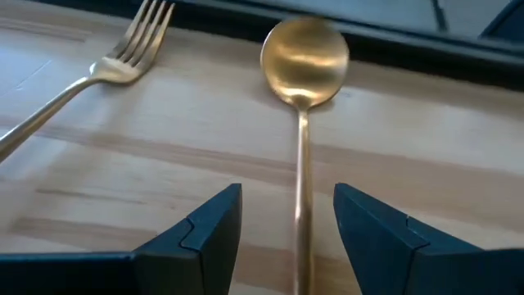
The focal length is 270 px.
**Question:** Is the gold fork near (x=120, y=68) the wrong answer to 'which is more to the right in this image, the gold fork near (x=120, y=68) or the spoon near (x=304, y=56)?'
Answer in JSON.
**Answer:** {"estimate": "yes"}

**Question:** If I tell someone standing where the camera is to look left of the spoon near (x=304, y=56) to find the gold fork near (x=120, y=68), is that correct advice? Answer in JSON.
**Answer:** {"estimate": "yes"}

